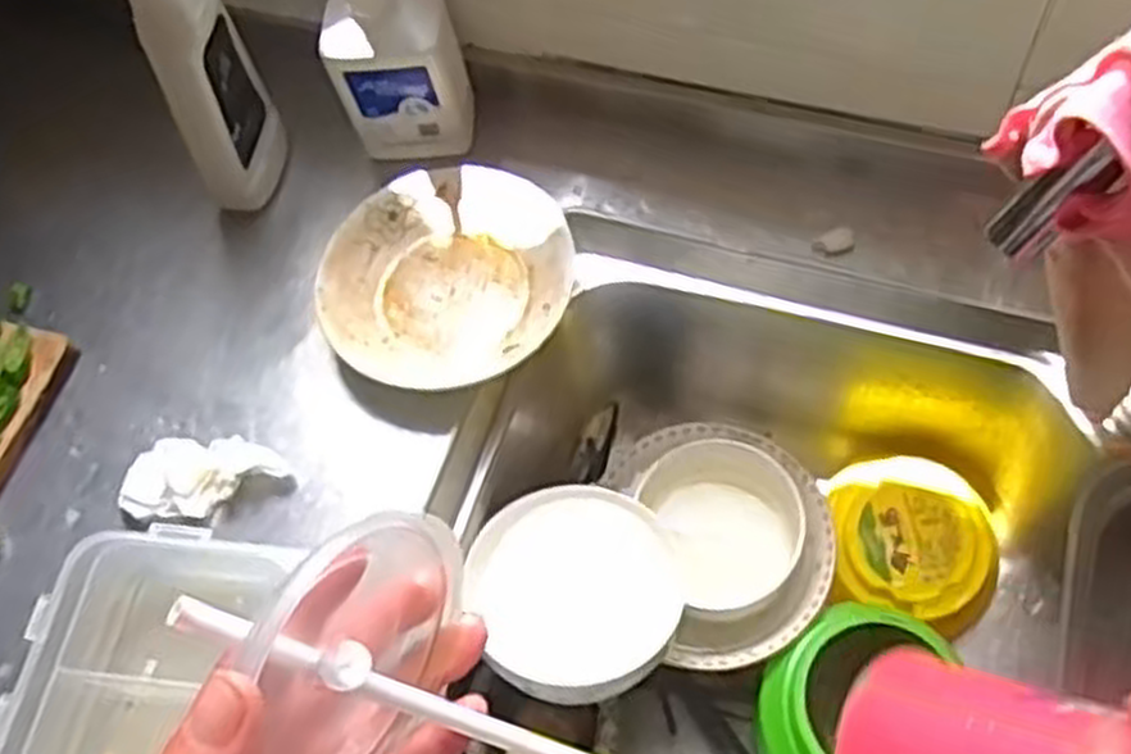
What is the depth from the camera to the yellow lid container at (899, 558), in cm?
79.4
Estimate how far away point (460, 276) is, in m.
0.688
